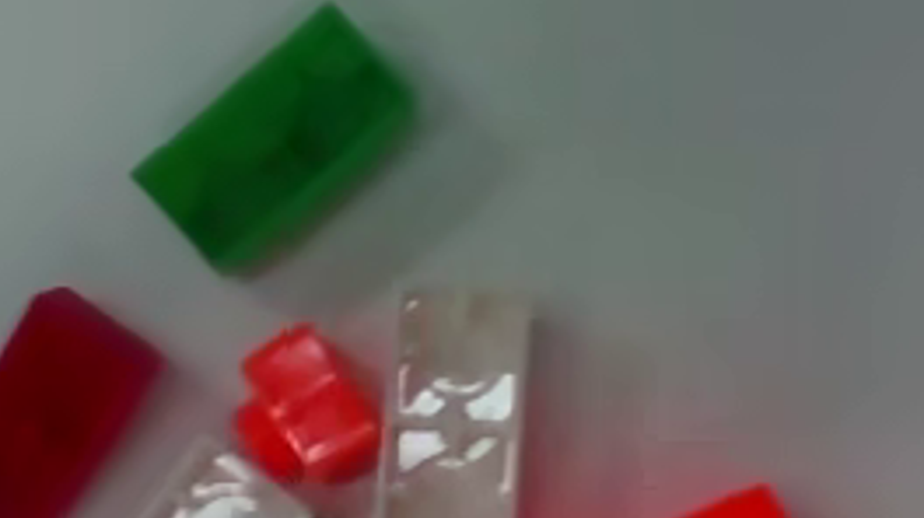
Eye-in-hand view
Is the green block @ (313, 117) too wide for the fingers, given they open to 3 centimeters?
A: Yes B: No
-> B: No
Which way must the green block @ (313, 117) move to be centred horizontally in the photo, right or left?
A: left B: right
-> B: right
